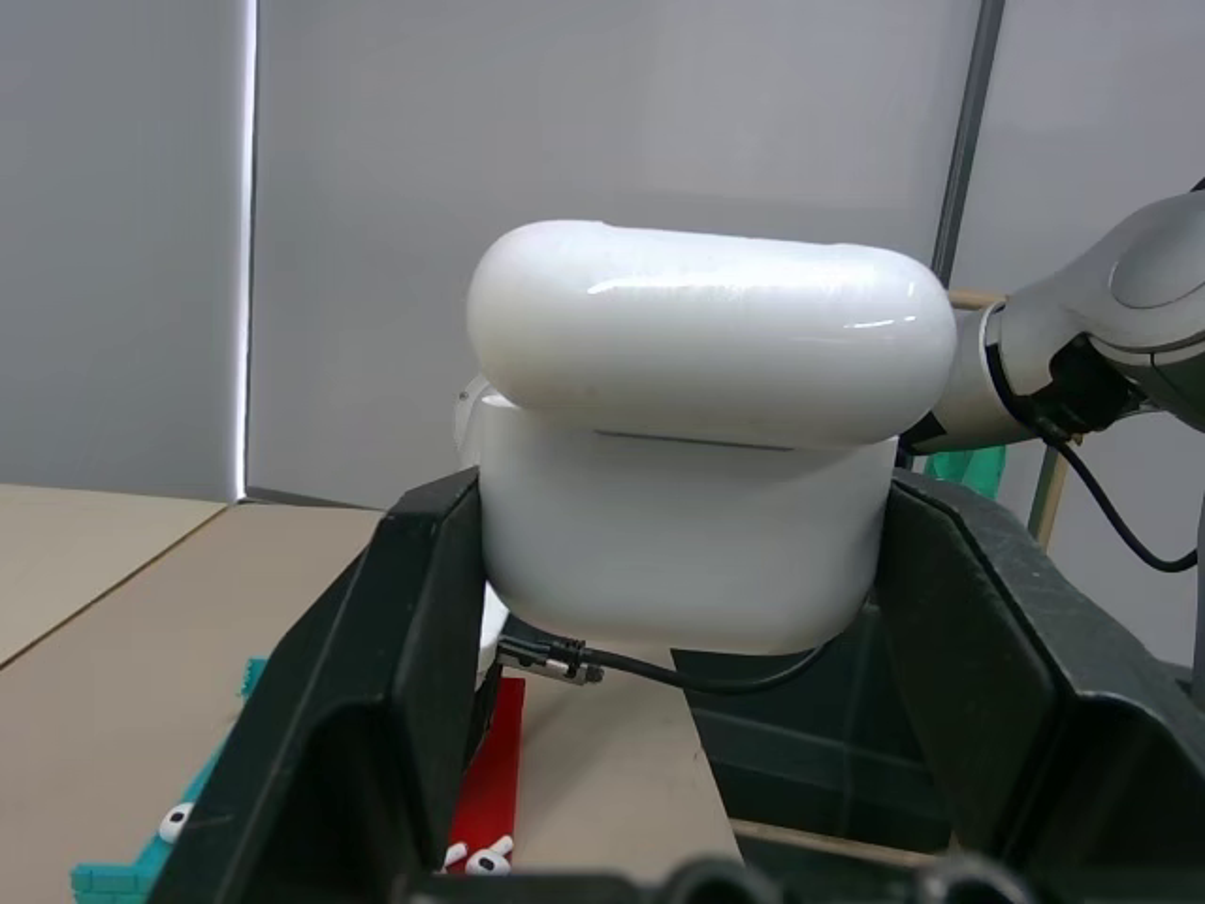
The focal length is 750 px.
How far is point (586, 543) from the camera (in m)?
0.089
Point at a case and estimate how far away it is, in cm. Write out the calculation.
Pixel: (697, 454)
Opposite edges: (682, 649), (718, 236)
Size in the image = sqrt((718 - 682)^2 + (649 - 236)^2) = 415 px
Real size: about 4.9 cm
Distance = focal length * real size / size in the image = 750 * 4.9 / 415 = 8.9 cm
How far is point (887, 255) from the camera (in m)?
0.078
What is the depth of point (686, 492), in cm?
8.6
